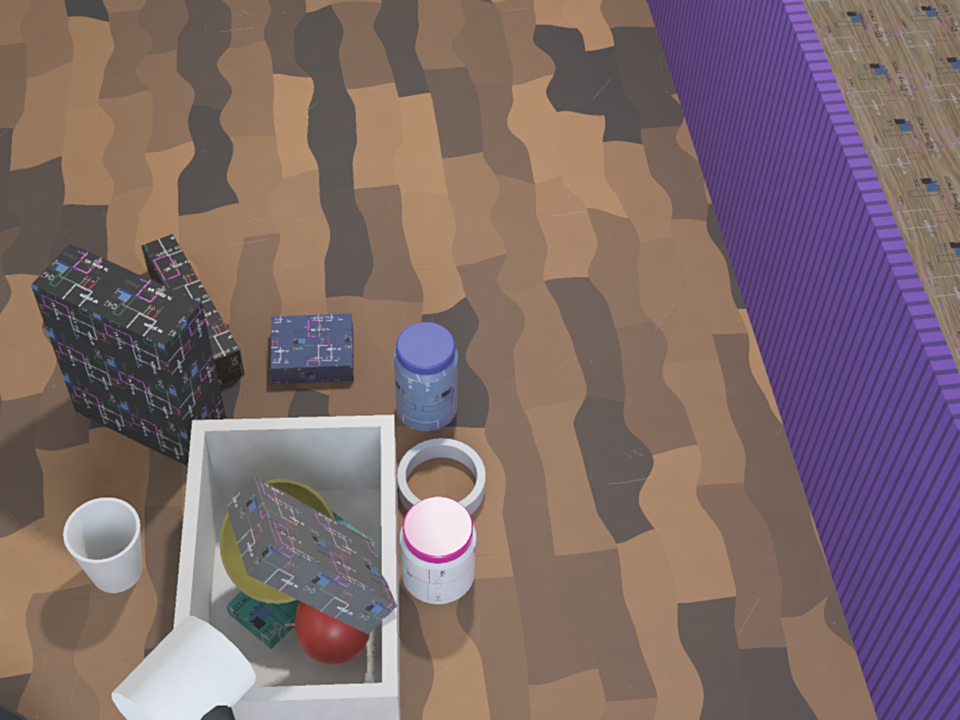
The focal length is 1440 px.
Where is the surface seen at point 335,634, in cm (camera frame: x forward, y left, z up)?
(134.6, 13.5, -25.7)

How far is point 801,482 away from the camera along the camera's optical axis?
5.061 feet

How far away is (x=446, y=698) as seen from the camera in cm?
138.5

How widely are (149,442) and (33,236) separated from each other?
0.36 meters

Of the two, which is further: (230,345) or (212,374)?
(230,345)

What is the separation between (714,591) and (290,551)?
47.1cm

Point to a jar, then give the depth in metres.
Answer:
(438, 550), 1.375 metres

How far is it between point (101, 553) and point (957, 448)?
840 millimetres

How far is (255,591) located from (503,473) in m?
0.30

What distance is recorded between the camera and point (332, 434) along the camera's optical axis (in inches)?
56.62

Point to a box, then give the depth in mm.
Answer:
(312, 348), 1600 mm

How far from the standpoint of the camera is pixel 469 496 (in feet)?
4.91

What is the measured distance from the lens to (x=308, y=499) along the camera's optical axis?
1.41 metres

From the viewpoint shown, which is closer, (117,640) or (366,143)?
(117,640)

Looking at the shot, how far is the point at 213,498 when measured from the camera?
1.47 m

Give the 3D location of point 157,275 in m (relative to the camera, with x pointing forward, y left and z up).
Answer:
(1.642, 0.368, 0.096)

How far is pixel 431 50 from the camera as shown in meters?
1.95

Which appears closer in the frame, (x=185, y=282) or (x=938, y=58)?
(x=185, y=282)

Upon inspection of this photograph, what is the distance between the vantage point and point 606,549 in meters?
1.49
